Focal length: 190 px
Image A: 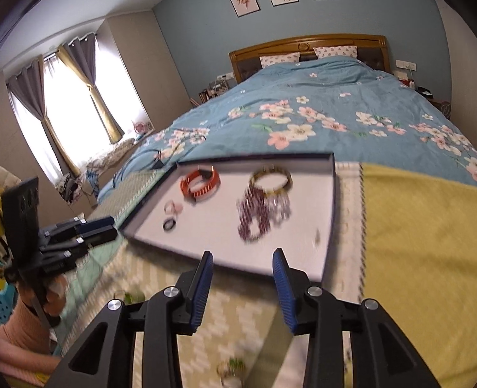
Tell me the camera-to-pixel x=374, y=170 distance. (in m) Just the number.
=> 0.219
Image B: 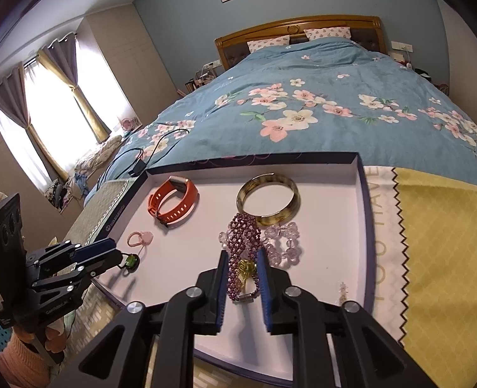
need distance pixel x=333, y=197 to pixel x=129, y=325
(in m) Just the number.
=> 0.178
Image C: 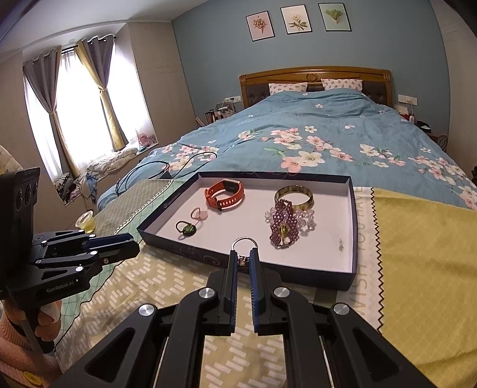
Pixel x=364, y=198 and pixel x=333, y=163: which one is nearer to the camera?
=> pixel x=364, y=198
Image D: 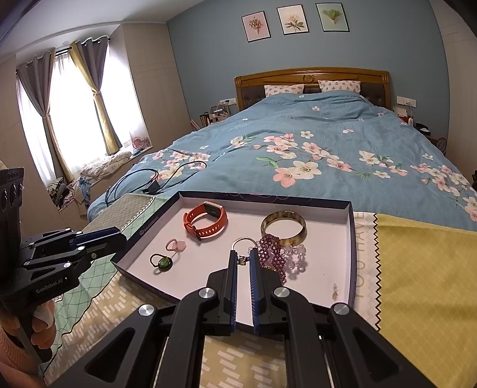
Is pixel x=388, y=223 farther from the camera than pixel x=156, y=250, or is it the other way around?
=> pixel x=156, y=250
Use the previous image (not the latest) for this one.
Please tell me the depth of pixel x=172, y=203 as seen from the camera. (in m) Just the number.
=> 0.336
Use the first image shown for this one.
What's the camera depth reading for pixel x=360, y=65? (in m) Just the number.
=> 1.152
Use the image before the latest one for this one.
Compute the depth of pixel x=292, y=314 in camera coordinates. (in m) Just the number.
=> 0.058
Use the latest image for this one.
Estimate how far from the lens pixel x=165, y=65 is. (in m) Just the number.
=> 2.207
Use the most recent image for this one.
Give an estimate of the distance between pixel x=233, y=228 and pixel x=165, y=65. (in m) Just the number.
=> 2.934
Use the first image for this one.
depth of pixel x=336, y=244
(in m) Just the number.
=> 0.174
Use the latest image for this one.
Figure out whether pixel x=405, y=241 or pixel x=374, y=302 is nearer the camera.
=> pixel x=374, y=302
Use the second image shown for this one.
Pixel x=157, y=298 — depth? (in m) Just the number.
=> 0.150
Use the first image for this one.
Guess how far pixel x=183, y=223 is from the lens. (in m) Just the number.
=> 0.271
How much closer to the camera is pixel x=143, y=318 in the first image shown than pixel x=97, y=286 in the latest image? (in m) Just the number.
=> 0.155
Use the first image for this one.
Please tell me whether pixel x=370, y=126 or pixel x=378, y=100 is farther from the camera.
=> pixel x=378, y=100
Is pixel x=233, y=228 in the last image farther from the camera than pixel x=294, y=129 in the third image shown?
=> No.
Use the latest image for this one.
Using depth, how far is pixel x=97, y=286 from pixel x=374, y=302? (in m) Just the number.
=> 0.368
